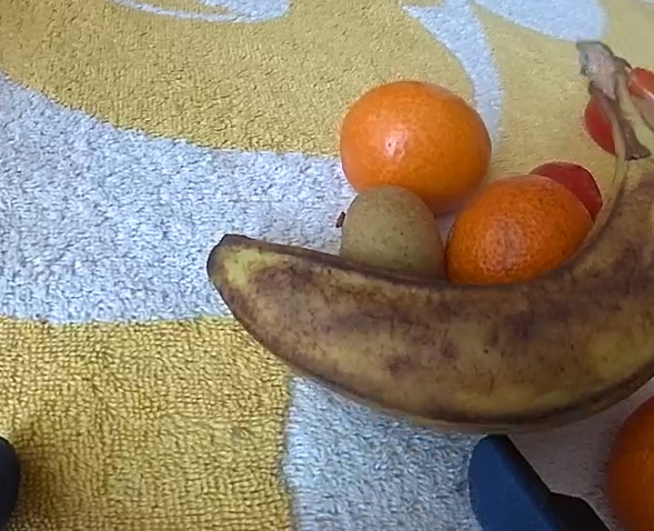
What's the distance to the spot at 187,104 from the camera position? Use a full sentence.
In this image, the depth of the spot at 187,104 is roughly 176 millimeters.
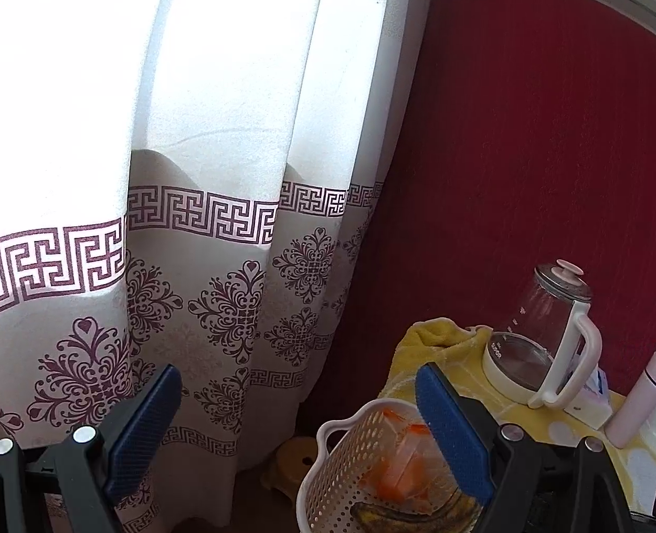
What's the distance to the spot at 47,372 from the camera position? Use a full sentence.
In this image, the depth of the spot at 47,372 is roughly 167 millimeters.
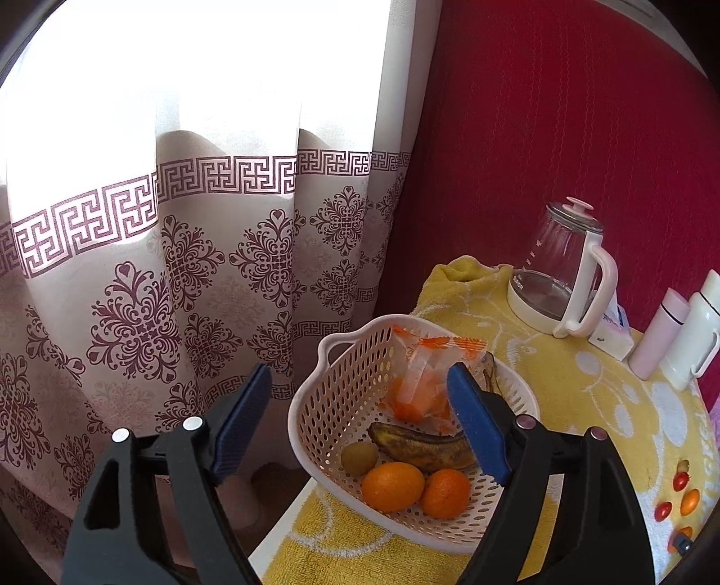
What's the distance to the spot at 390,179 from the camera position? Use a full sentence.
In this image, the depth of the spot at 390,179 is roughly 677 millimeters.
